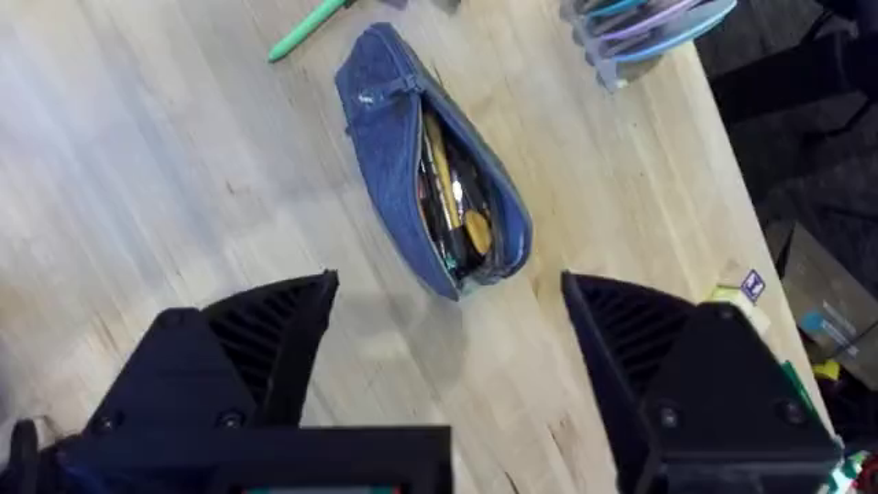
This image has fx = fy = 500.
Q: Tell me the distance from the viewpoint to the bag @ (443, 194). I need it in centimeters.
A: It's 43.5 centimeters away.
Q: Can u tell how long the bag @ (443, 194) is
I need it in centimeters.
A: Somewhere around 23.4 centimeters.
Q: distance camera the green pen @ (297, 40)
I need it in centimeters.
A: Its depth is about 41.8 centimeters.
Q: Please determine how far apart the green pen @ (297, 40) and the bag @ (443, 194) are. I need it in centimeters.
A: That's roughly 17.7 centimeters.
